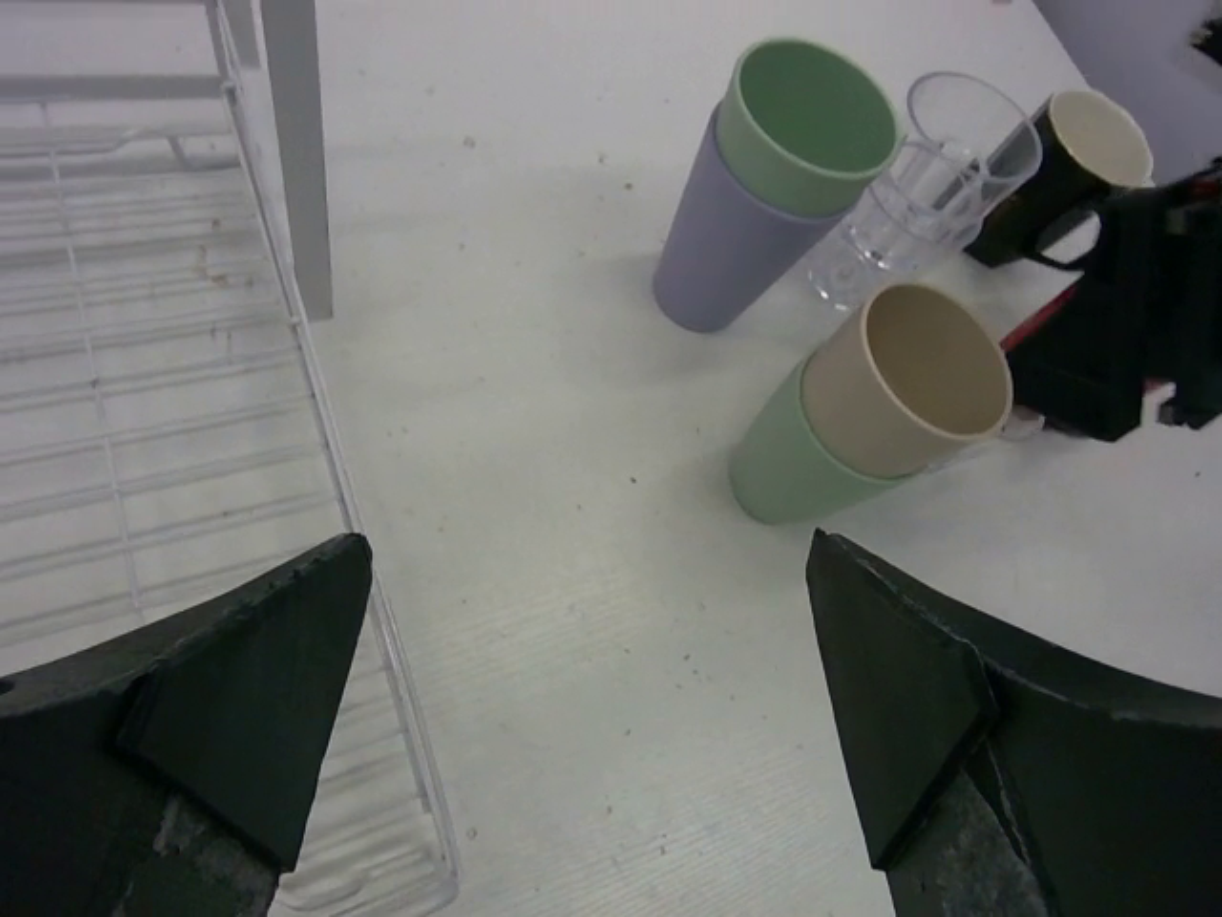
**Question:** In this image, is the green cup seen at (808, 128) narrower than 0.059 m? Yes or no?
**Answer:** No.

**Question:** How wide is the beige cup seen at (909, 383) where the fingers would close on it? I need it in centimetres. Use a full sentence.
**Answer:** To grasp the beige cup seen at (909, 383), the gripper must open about 8.9 cm.

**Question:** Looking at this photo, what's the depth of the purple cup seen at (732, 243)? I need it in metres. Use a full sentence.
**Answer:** The purple cup seen at (732, 243) appears at a camera distance of 0.384 m.

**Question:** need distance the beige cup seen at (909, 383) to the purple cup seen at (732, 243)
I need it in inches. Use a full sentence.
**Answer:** From the beige cup seen at (909, 383) to the purple cup seen at (732, 243) it is 4.5 in.

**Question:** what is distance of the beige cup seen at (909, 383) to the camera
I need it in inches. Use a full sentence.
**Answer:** From the viewpoint of this photo, the beige cup seen at (909, 383) is 14.5 in away.

